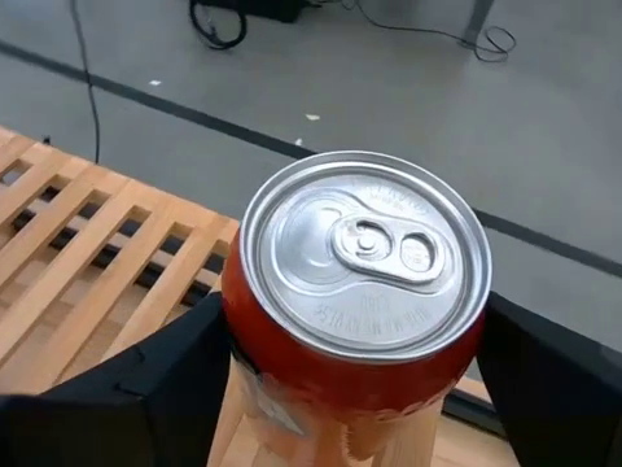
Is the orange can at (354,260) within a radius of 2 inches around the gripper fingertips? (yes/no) yes
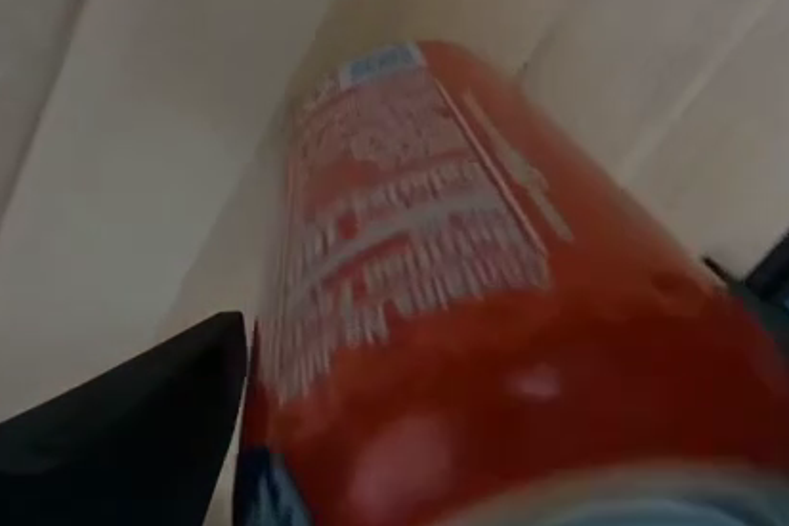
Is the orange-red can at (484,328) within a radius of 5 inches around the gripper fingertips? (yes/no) yes
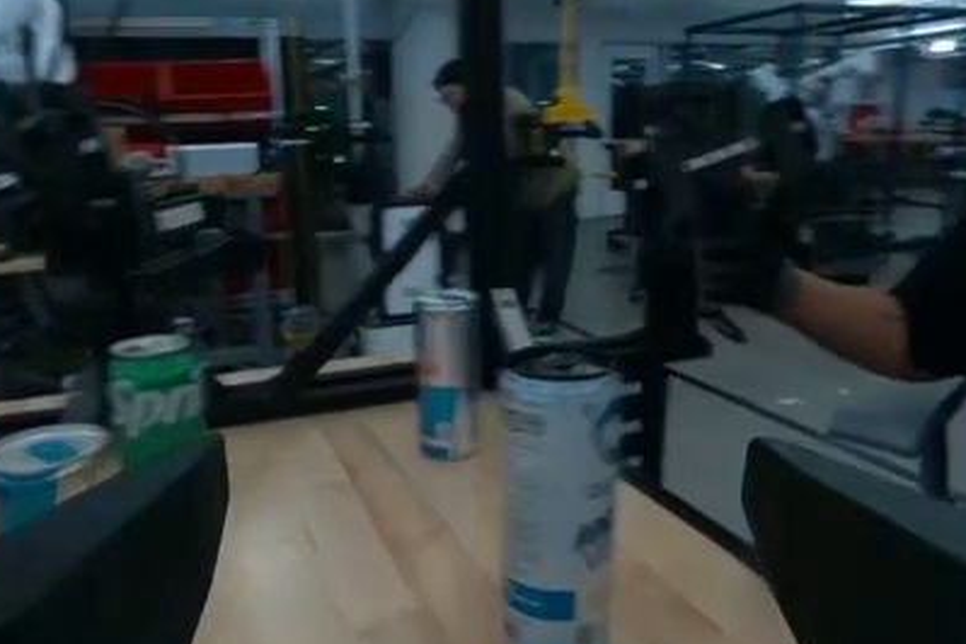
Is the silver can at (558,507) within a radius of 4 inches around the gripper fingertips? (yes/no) no
